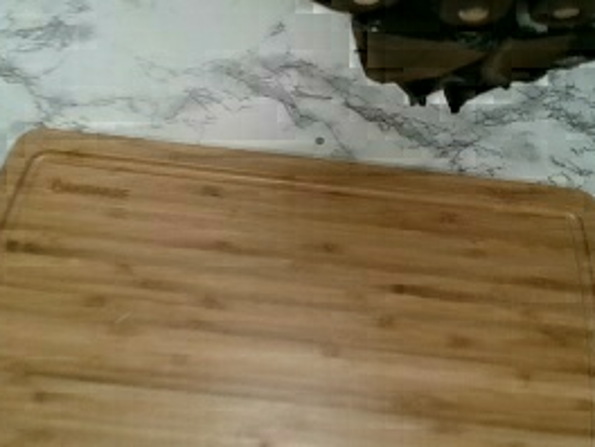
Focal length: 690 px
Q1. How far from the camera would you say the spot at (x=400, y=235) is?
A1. About 455 millimeters.

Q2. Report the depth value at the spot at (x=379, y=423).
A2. Roughly 417 millimeters.

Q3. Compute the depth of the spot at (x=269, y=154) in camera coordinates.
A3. About 476 millimeters.

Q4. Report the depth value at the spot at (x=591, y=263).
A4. 451 millimeters from the camera.

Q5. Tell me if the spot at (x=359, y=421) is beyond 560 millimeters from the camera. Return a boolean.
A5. false

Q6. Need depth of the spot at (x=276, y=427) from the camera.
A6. The depth is 414 millimeters.

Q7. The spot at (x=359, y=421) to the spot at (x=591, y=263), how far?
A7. Straight line: 184 millimeters.

